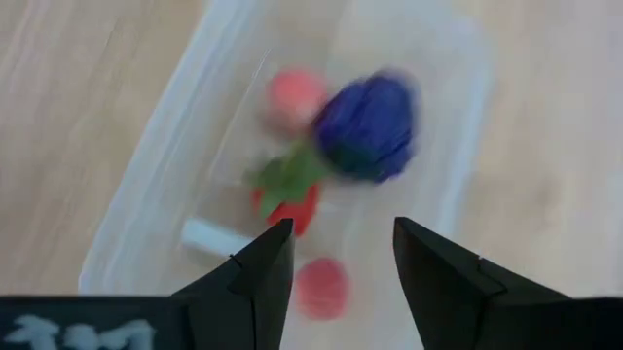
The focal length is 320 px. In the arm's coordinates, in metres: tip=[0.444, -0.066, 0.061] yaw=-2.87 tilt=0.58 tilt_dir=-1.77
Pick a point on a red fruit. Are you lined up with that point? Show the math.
Red fruit: at (302, 215)
Spot straight below the gripper: (297, 229)
Error right in the image ≈ -0.003 m
Error up in the image ≈ 0.006 m
Image right, in the arm's axes = (cos(yaw), sin(yaw)) = (cos(-2.87), sin(-2.87)) = (-0.963, -0.268)
Image up, in the arm's axes = (-sin(yaw), cos(yaw)) = (0.268, -0.963)
Move = error right · image right + error up · image up = -0.003 · (-0.963, -0.268) + 0.006 · (0.268, -0.963) = (0.004, -0.005) m
Goal = tip + move = (0.444, -0.066) + (0.004, -0.005) = (0.448, -0.071) m
Length of the move = √(0.004² + (-0.005)²) = 0.006 m
Lined up (within 0.02 m)? 0.006 < 0.02, so yes
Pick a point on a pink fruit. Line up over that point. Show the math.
Pink fruit: at (321, 280)
Spot straight below the gripper: (297, 229)
Error right in the image ≈ 0.008 m
Error up in the image ≈ -0.025 m
Image right, in the arm's axes = (cos(yaw), sin(yaw)) = (cos(-2.87), sin(-2.87)) = (-0.963, -0.268)
Image up, in the arm's axes = (-sin(yaw), cos(yaw)) = (0.268, -0.963)
Move = error right · image right + error up · image up = 0.008 · (-0.963, -0.268) + (-0.025) · (0.268, -0.963) = (-0.014, 0.022) m
Goal = tip + move = (0.444, -0.066) + (-0.014, 0.022) = (0.430, -0.044) m
Length of the move = √((-0.014)² + 0.022²) = 0.026 m
Lined up before the move (within 0.02 m)? 0.026 ≥ 0.02, so no
